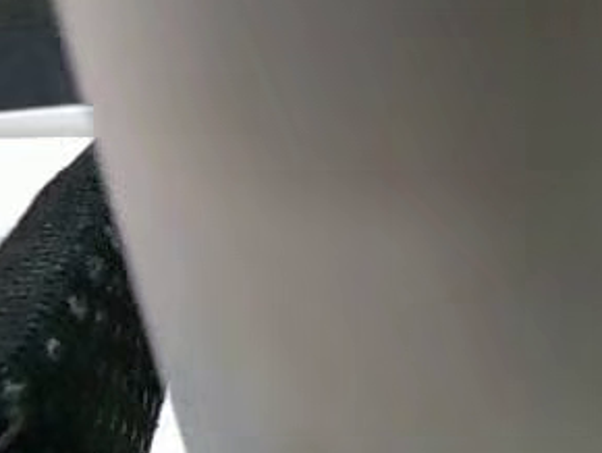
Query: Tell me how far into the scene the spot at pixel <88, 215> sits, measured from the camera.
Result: Judging by eye, the spot at pixel <88, 215> is 71 mm from the camera.
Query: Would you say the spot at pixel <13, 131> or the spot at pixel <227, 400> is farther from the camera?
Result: Checking the spot at pixel <13, 131> against the spot at pixel <227, 400>, the farther from the camera turns out to be the spot at pixel <13, 131>.
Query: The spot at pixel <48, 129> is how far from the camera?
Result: In this image, the depth of the spot at pixel <48, 129> is roughly 396 mm.
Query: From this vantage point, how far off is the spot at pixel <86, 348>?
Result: Judging by eye, the spot at pixel <86, 348> is 67 mm from the camera.
